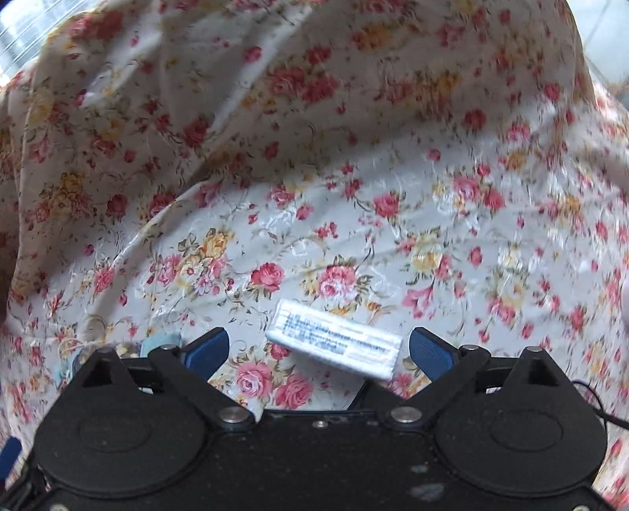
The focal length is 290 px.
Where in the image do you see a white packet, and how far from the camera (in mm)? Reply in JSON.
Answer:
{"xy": [333, 340], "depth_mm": 150}

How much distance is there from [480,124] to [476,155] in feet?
0.109

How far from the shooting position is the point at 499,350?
0.627 ft

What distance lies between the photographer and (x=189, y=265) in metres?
0.220

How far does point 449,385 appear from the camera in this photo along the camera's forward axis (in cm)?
6.6

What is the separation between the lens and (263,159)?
9.54 inches

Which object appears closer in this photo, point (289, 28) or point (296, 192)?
point (289, 28)

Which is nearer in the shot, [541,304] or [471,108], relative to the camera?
[541,304]

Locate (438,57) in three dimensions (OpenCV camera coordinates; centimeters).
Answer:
(9.5, -16.5, 18.4)

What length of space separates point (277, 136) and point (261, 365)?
7.24 inches

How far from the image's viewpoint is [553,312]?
0.197 metres

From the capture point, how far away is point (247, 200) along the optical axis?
23.7 centimetres

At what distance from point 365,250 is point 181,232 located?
0.509ft

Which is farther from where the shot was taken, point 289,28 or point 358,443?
point 289,28

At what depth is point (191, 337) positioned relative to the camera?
203 millimetres

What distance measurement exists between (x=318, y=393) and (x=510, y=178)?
0.854ft

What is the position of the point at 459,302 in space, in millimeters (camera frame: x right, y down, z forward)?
(104, 33, 206)

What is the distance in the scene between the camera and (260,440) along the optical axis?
1.92 inches
